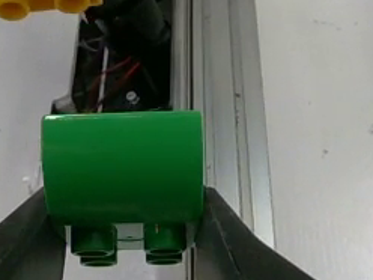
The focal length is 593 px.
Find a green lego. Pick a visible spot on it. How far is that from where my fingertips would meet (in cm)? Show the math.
Where the fingertips would meet: pixel (129, 198), depth: about 14.9 cm
Green lego: pixel (122, 164), depth: about 12.0 cm
Ahead = object depth - fingertip depth = 12.0 - 14.9 = -2.9 cm
Right of the fingertips: about 0.0 cm
Down from the fingertips: about -1.0 cm
Distance = sqrt(ahead^2 + right^2 + down^2) = sqrt((-2.9)^2 + 0.0^2 + (-1.0)^2) = 3.1 cm
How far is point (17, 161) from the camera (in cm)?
58.1
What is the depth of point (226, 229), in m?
0.112
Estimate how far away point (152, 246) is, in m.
0.130
